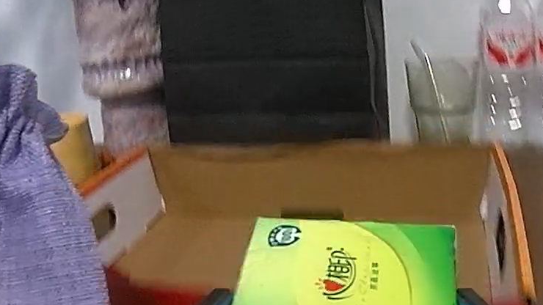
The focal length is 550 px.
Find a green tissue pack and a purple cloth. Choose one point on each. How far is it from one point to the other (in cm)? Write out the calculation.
Green tissue pack: pixel (328, 292), depth ≈ 13.5 cm
Purple cloth: pixel (31, 270), depth ≈ 19.0 cm
Difference across the image ≈ 12.2 cm
Depth difference = 19.0 - 13.5 = 5.5 cm
Straight-line distance = sqrt(difference across the image^2 + depth difference^2) = sqrt(12.2^2 + 5.5^2) = 13.4 cm
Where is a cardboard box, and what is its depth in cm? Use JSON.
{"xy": [173, 213], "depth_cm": 52.1}
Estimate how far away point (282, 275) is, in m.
0.139
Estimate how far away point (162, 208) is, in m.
0.519
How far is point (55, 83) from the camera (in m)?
0.808
